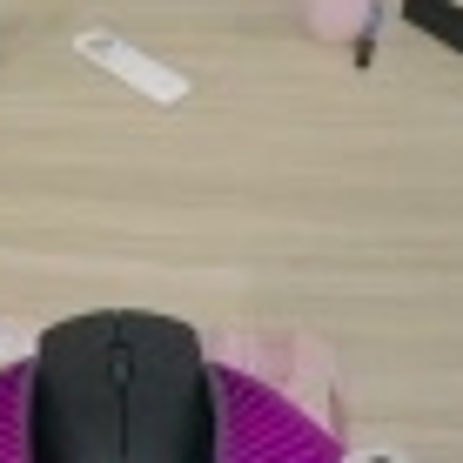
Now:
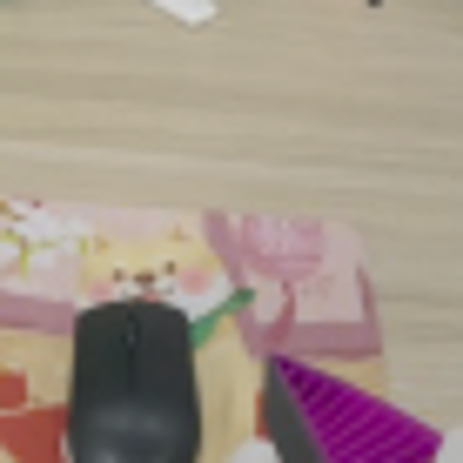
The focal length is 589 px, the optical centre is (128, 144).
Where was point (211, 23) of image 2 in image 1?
[183, 102]
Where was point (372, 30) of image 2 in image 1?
[359, 98]
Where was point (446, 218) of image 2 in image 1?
[431, 319]
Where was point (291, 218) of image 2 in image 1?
[260, 331]
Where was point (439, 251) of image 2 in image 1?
[422, 359]
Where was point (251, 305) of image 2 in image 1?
hidden
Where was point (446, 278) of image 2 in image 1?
[427, 390]
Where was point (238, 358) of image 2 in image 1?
out of view
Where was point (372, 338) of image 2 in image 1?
out of view
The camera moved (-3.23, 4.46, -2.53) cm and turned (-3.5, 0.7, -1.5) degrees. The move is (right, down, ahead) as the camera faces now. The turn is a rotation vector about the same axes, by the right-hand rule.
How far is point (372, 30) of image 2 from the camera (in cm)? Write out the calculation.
Same point in image 1: (359, 98)
Lens distortion: too large to triangulate
Estimated depth: about 52.8 cm
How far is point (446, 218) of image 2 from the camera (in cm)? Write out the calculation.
Same point in image 1: (431, 319)
Lens distortion: too large to triangulate
Estimated depth: about 35.3 cm
